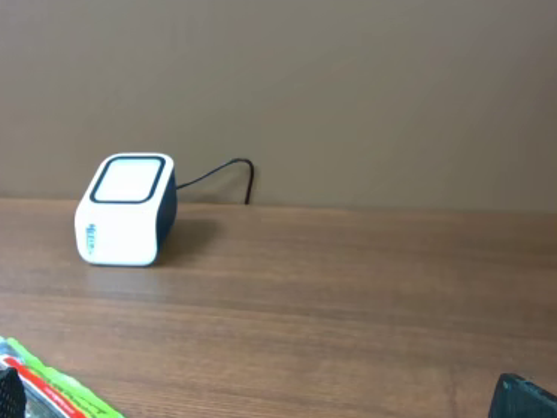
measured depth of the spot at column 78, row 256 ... 20.8 inches
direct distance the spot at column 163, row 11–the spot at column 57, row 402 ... 17.2 inches
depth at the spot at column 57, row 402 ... 11.8 inches
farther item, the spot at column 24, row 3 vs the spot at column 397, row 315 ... The spot at column 24, row 3
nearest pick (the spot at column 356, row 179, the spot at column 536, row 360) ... The spot at column 536, row 360
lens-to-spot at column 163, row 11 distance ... 22.0 inches
